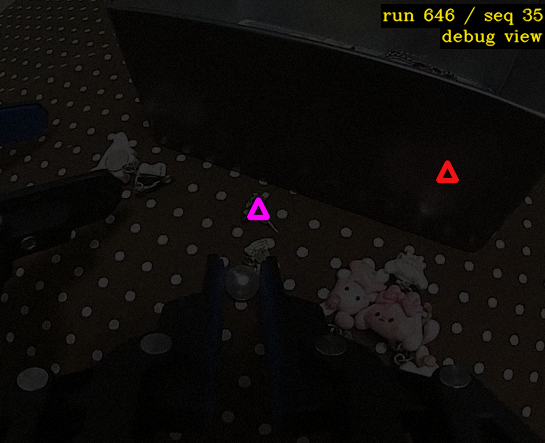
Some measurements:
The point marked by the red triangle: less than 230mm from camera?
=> yes
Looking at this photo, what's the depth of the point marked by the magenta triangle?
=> 140mm
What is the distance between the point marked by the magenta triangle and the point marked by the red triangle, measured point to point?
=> 65mm
